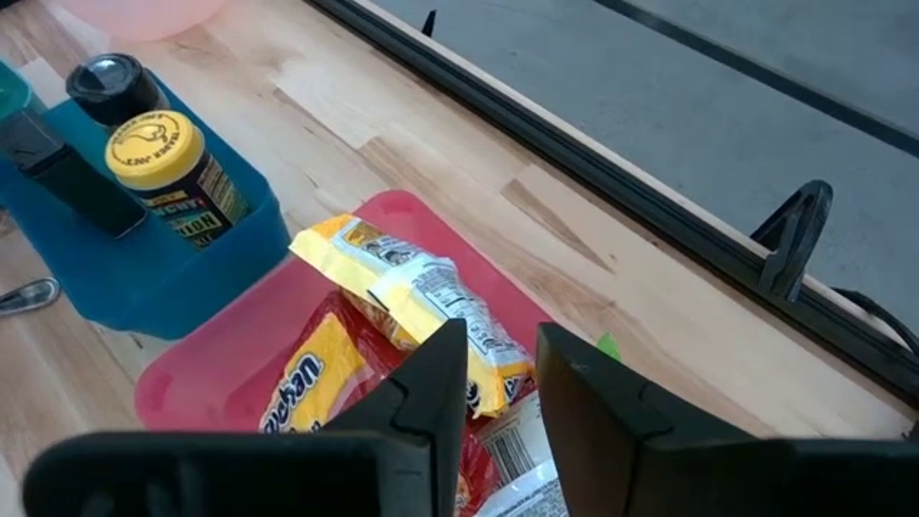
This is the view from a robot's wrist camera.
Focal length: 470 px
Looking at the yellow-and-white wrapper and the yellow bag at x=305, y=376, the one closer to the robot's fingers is the yellow-and-white wrapper.
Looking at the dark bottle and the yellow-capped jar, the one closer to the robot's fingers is the yellow-capped jar.
